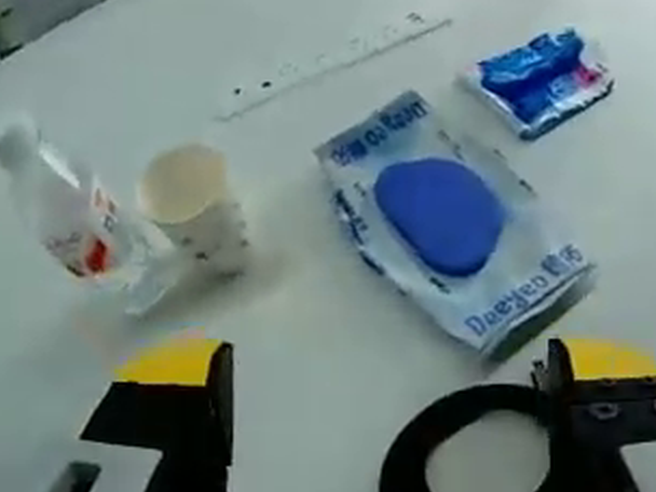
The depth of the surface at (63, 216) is 24.1 cm.
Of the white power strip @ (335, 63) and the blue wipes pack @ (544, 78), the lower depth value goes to the blue wipes pack.
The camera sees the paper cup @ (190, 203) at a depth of 29.7 cm.
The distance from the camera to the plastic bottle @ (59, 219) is 24.0 cm.
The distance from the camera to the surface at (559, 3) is 45.1 cm.
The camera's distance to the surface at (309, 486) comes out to 23.9 cm.
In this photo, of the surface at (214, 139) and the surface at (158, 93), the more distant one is the surface at (158, 93).
